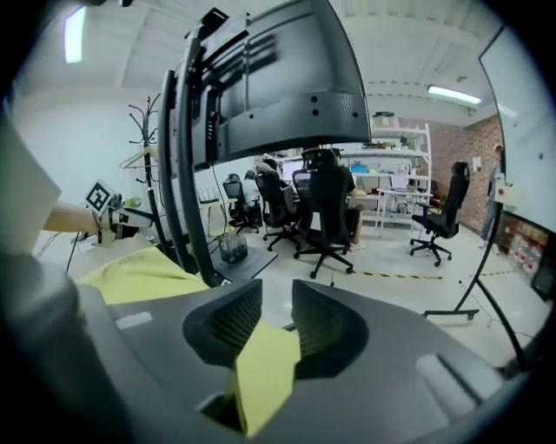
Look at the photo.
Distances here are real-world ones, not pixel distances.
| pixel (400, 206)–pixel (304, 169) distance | 9.5 feet |
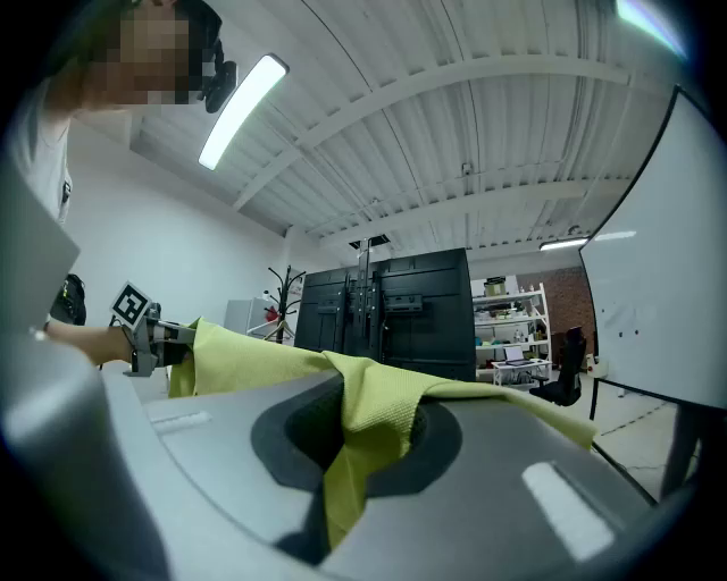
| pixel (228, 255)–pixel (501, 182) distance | 11.6 feet |
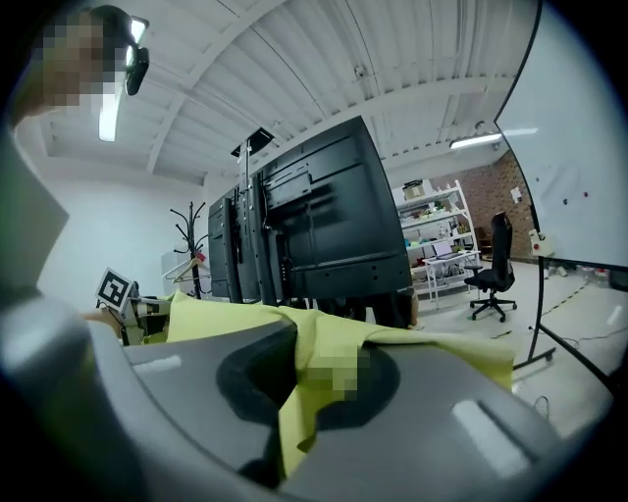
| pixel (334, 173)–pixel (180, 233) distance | 7.6 feet |
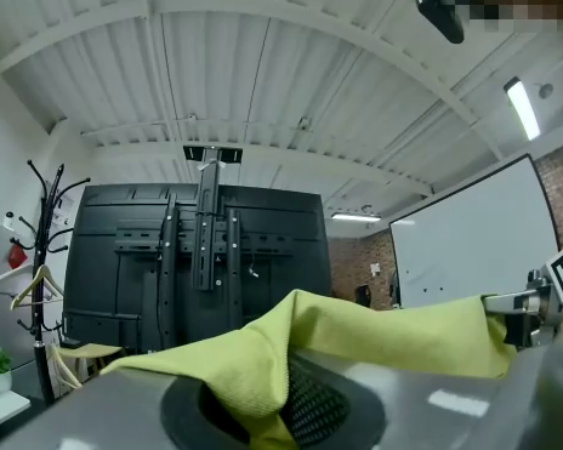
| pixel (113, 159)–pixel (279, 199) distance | 7.5 feet |
